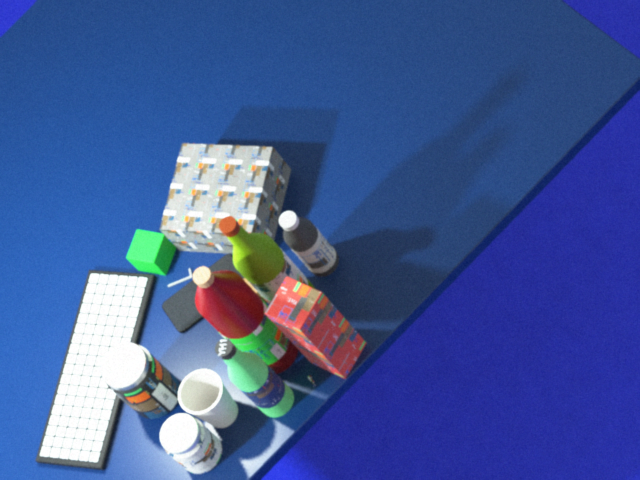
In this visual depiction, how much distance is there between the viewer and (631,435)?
4775 mm

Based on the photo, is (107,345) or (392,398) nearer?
(107,345)

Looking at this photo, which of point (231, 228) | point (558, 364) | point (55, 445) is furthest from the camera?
point (558, 364)

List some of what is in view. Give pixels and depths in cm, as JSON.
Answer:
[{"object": "box", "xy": [223, 192], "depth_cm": 424.9}]

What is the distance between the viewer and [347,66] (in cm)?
437.7

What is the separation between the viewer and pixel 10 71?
464.4cm

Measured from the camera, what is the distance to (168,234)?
4276 mm

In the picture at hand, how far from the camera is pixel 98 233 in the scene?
4.42 m

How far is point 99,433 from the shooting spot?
13.837ft

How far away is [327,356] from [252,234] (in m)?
0.23

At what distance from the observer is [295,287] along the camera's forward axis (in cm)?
397.1

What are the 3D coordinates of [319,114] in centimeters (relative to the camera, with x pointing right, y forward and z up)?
(-0.1, 435.5, 21.9)

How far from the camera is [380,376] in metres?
5.02

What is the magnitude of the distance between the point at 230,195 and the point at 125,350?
0.33m

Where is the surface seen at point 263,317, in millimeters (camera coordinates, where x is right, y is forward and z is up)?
(-92, 4037, -126)

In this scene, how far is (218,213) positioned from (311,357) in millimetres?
316

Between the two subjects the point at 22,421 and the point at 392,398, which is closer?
the point at 22,421

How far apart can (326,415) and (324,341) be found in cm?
103.6
